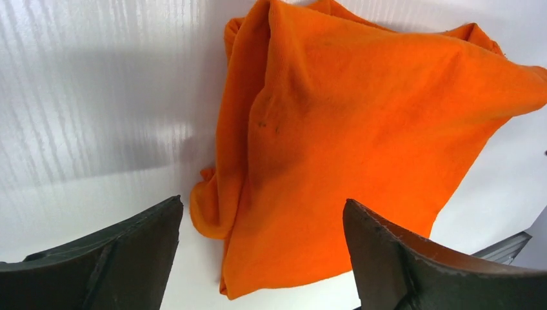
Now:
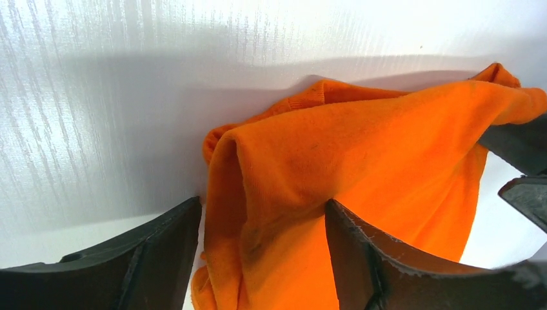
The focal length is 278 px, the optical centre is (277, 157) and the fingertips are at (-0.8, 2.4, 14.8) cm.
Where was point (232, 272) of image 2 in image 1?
[237, 166]
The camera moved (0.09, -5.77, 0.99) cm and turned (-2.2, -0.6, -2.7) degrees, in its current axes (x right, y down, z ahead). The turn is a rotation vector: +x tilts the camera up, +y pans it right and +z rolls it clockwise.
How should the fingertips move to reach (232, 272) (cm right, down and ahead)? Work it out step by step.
In image 1: (237, 166)
Lens distortion: small
With the camera's turn undone = (237, 166) rotated by (2.2, 0.6, 2.7) degrees = (240, 153)
Parallax in y = 153 - 272 = -119 px
Pixels from centre = 153 - 157 = -4 px
Depth = (focal length * move down - pixels from centre * move ahead) / parallax = (278 * (-5.77) - (-4) * 0.99) / (-119) = (-1604.06 - (-3.96)) / (-119) = -1600.1 / (-119) = 13.4 cm
Right of the camera = (x - centre x) * depth / focal length = (232 - 277) * 13.4 / 278 = -2.2 cm
Down from the camera = (y - centre y) * depth / focal length = (272 - 157) * 13.4 / 278 = 5.5 cm
From the fingertips = (right, down, depth) - fingertips = (-2.2, 5.5, 13.4) - (-0.8, 2.4, 14.8) = (-1.4, 3.1, -1.4) cm
Would closing now pinch that exact spot? maybe
